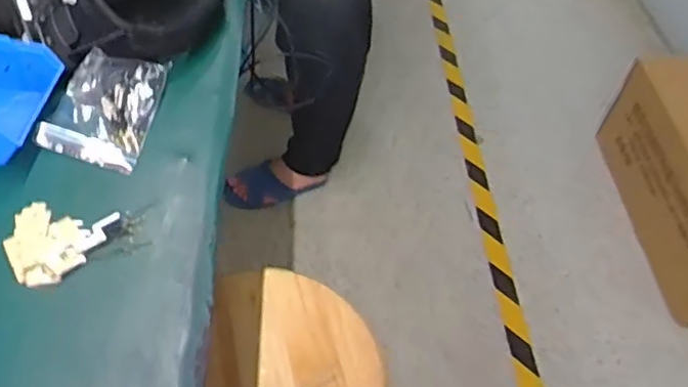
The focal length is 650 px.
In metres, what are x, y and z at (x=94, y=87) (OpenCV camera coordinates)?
(-0.280, -0.118, 0.688)

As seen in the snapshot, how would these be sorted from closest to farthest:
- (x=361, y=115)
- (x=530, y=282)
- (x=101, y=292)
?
(x=101, y=292), (x=530, y=282), (x=361, y=115)

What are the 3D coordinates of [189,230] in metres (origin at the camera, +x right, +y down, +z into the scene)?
(-0.143, 0.034, 0.592)

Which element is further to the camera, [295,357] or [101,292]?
[295,357]

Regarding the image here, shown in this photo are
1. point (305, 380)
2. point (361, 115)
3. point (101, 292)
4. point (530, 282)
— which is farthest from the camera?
point (361, 115)

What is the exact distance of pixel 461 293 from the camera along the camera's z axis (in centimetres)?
148.0

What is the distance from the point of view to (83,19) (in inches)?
27.33

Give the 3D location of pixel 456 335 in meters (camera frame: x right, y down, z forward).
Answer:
(0.213, 0.277, 1.390)

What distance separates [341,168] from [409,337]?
1.680 ft

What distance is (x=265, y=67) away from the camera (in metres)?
1.277

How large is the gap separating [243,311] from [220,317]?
0.032m

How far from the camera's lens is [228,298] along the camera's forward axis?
883mm

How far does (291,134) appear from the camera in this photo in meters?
1.575

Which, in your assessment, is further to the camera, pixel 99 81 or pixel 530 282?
pixel 530 282

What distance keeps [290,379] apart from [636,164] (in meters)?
1.259

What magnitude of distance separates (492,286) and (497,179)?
0.622m

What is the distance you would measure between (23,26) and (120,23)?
0.108 meters

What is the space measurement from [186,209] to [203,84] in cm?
19.2

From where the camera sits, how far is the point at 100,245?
0.570 meters

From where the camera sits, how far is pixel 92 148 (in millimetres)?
640

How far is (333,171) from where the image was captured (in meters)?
1.730

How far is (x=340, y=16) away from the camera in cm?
127.6
